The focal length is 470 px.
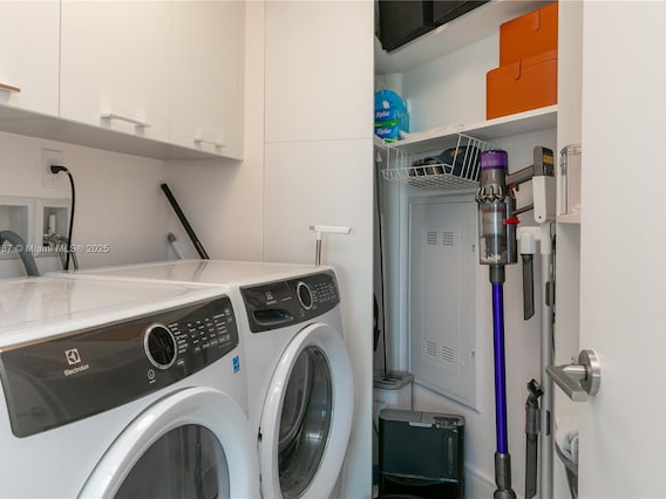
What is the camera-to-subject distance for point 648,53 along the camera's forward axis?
56 cm

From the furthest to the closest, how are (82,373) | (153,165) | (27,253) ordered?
(153,165) → (27,253) → (82,373)

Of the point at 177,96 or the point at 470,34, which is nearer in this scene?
the point at 177,96

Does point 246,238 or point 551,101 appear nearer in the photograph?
point 551,101

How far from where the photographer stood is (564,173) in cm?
106

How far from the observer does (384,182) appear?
2.35 meters

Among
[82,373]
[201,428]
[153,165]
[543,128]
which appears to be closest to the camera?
[82,373]

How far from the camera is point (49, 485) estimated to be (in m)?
0.63

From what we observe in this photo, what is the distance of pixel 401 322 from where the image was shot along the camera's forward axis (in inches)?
92.4

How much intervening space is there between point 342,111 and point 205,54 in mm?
562

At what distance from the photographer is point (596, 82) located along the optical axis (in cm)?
70

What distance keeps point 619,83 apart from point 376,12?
1780 mm

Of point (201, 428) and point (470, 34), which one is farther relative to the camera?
point (470, 34)

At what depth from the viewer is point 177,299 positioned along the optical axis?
958mm

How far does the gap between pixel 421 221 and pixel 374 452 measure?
1.10 metres

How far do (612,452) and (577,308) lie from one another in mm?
544

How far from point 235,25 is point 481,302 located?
153 cm

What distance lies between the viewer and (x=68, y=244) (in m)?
1.62

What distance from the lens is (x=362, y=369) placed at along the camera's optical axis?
6.21 ft

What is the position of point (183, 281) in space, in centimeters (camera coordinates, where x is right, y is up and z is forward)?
(-39, -8, 122)

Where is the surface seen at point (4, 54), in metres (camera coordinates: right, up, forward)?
(-0.73, 0.43, 1.04)

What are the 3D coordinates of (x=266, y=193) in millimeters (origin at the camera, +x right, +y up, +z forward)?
(-285, 239, 2014)

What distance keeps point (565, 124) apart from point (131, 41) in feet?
4.03
